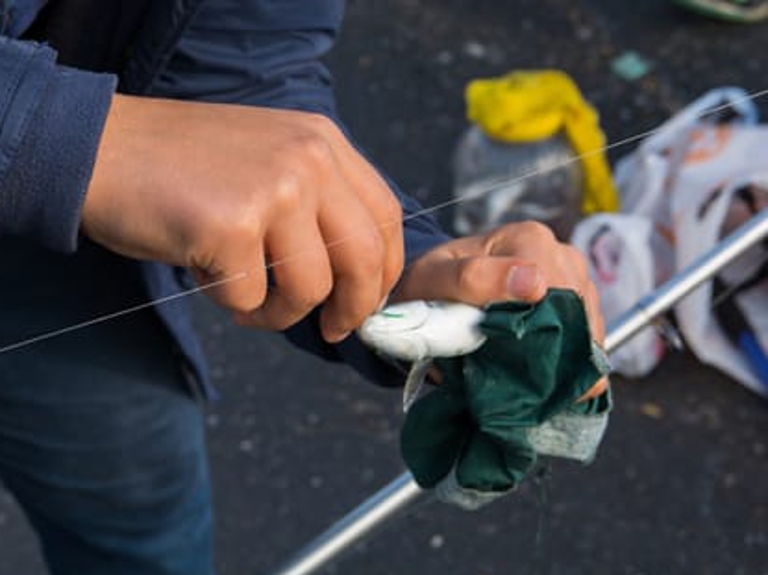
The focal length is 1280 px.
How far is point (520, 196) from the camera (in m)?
2.71
